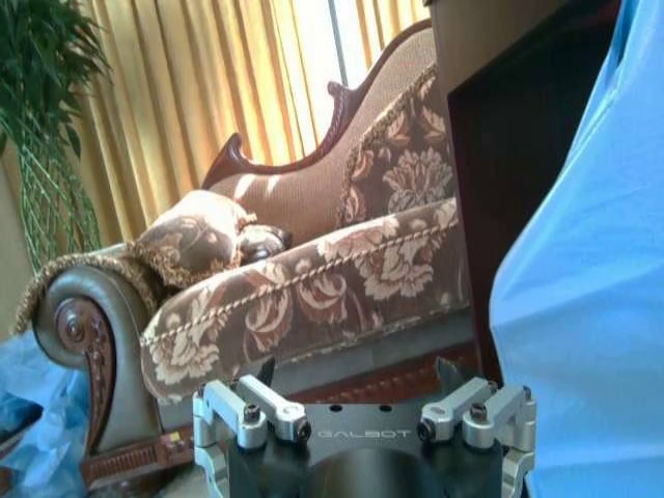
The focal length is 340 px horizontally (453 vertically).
Operator: distance between the surface at x=160, y=74 and the surface at x=232, y=169? Tell me briefly.
Robot: About 1.06 meters apart.
Operator: Give the depth of the surface at x=80, y=475 relative to the camera. Tell me briefly.
Robot: 1.15 meters from the camera.
Operator: Taking depth into account, what's the distance between the surface at x=138, y=183 and the surface at x=237, y=150? Tell me briefly.
Robot: I'd say 1.11 meters.
Operator: How much extra distance from the camera does the surface at x=138, y=183 have compared with the surface at x=237, y=150? Tell me briefly.
Robot: Estimated 0.62 meters.
Operator: Depth-wise, the surface at x=232, y=169 or the surface at x=76, y=419: which comes first? Tell me briefly.
Robot: The surface at x=76, y=419 is closer.
